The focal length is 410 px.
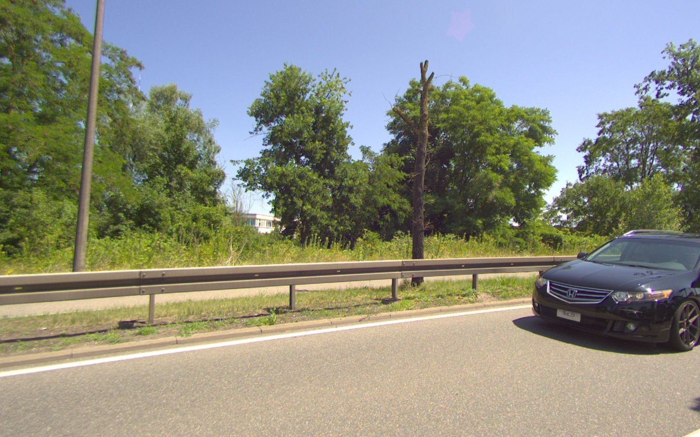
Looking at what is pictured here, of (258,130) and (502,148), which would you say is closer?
(258,130)

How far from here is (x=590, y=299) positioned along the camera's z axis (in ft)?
18.4

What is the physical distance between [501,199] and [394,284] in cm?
1638

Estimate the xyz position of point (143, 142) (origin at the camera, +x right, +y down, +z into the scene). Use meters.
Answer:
(-11.96, -4.26, 23.54)

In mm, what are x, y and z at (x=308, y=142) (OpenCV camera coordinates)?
(-2056, -3627, 20176)

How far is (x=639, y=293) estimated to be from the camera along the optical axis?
5388 millimetres

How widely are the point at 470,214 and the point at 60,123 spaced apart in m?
20.2

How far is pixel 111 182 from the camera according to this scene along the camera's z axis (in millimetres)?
18060

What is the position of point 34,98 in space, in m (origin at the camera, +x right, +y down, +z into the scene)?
(-13.66, -5.02, 17.62)

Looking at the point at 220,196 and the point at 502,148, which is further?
the point at 220,196

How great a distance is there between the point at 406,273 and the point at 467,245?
13.6m

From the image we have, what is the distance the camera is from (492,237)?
21.7 meters

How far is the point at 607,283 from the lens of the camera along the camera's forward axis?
18.3 feet

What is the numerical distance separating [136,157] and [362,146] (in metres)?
13.5

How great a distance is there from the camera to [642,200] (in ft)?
78.4

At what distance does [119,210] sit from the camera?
65.9 feet

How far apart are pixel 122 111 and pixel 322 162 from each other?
10170mm

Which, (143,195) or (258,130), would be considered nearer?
(143,195)

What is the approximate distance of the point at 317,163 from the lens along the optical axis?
73.6ft

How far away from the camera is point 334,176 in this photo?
2199 centimetres

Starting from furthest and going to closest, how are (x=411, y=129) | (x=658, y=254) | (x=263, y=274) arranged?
(x=411, y=129) > (x=658, y=254) > (x=263, y=274)

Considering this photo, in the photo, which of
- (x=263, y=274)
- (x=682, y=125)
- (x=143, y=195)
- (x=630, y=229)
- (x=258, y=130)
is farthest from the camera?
(x=630, y=229)

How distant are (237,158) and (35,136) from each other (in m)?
7.60
